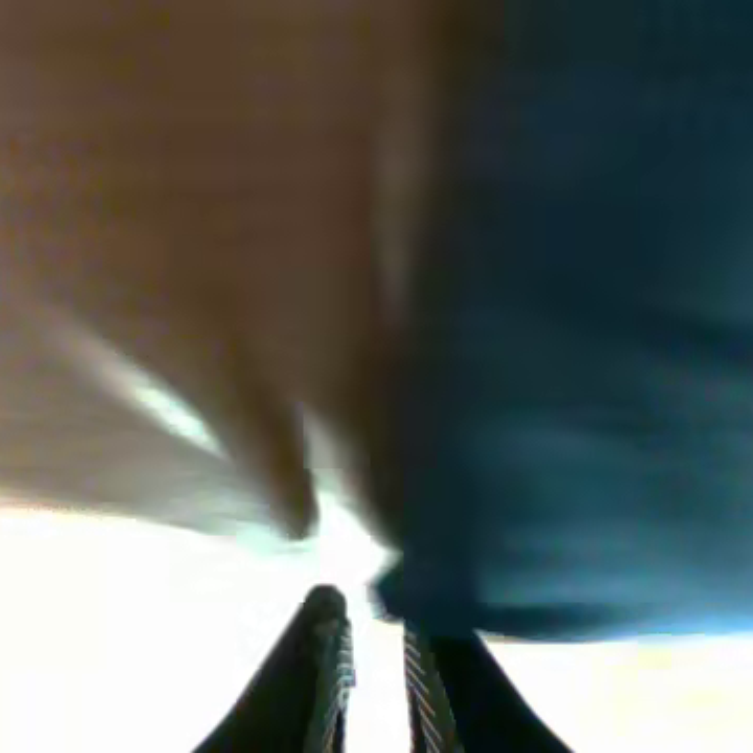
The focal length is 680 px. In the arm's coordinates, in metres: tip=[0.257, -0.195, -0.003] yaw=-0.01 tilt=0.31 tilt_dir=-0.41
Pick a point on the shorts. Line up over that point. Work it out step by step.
Shorts: at (705, 314)
Where the gripper would land: (350, 563)
Offset right in the image: about 0.051 m
Offset up in the image: about 0.038 m
Image right, in the arm's axes = (cos(yaw), sin(yaw)) = (cos(-0.01), sin(-0.01)) = (1.000, -0.010)
Image up, in the arm's axes = (-sin(yaw), cos(yaw)) = (0.010, 1.000)
Move = offset right * image right + offset up * image up = 0.051 * (1.000, -0.010) + 0.038 * (0.010, 1.000) = (0.051, 0.037) m
Goal = tip + move = (0.257, -0.195) + (0.051, 0.037) = (0.308, -0.158) m
Distance to move = sqrt(0.051^2 + 0.037^2) = 0.063 m
Lined up before the move (within 0.02 m)? 0.063 >= 0.02, so no
